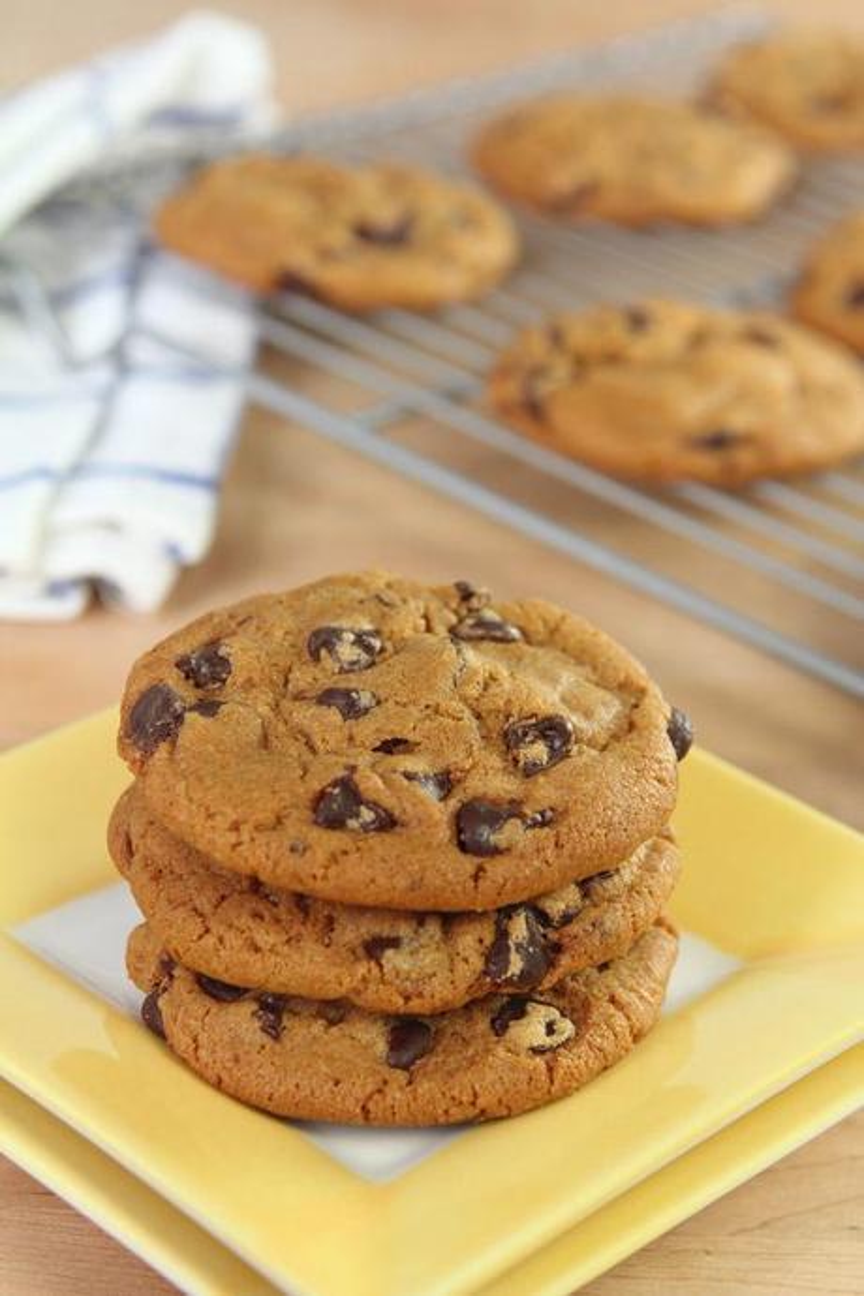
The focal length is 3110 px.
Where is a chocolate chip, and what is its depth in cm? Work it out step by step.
Pixel: (519, 951)
Endpoints: (517, 988), (519, 908)
Size in pixels = sqrt((519 - 517)^2 + (988 - 908)^2) = 80 px
Real size: about 1.2 cm
Depth = focal length * real size / size in pixels = 3110 * 1.2 / 80 = 46.6 cm
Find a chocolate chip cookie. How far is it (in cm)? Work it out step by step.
Pixel: (380, 936)
Endpoints: (138, 902), (650, 925)
Size in pixels = sqrt((650 - 138)^2 + (925 - 902)^2) = 513 px
Real size: about 7.9 cm
Depth = focal length * real size / size in pixels = 3110 * 7.9 / 513 = 47.9 cm
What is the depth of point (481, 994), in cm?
48.0
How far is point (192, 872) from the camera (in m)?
0.492
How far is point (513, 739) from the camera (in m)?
0.496
